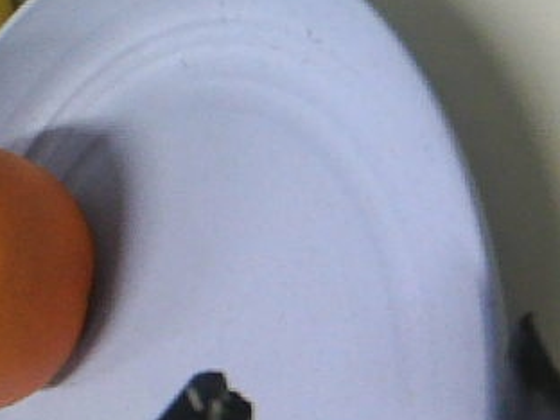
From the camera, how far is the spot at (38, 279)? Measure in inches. 9.2 in.
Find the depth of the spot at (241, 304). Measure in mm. 225 mm.
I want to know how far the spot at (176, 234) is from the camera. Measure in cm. 24.9 cm.
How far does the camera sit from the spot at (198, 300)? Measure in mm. 236 mm.
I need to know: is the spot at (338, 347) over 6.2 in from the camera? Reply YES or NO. YES.
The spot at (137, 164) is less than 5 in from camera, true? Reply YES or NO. NO.
